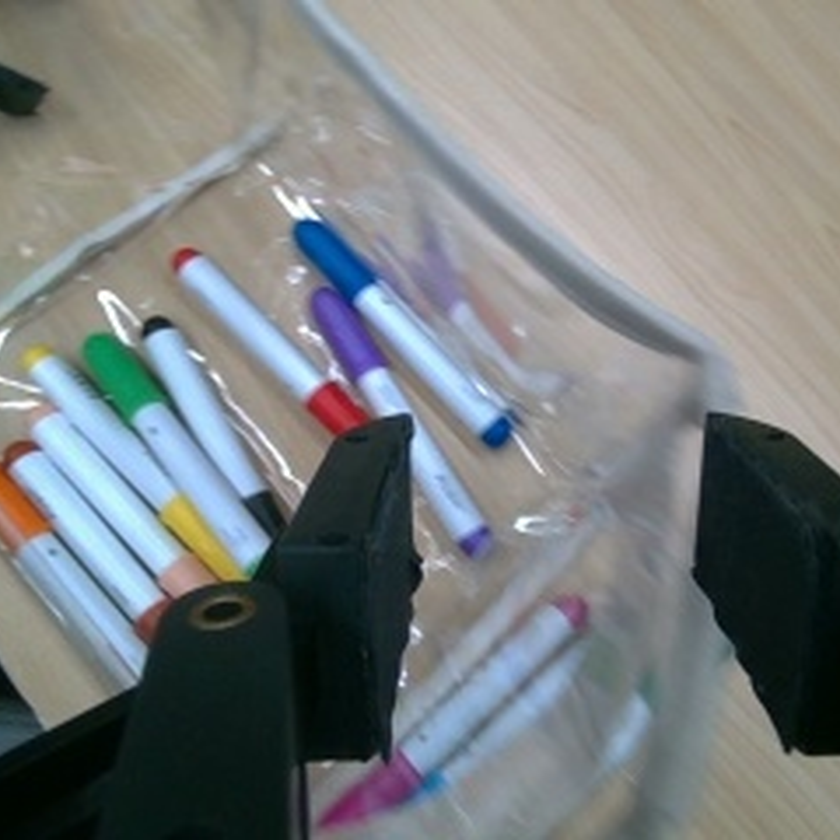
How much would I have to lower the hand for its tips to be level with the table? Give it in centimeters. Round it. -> about 21 centimeters
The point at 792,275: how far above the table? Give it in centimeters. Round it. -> about 0 centimeters
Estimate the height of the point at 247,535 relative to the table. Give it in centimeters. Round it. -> about 3 centimeters
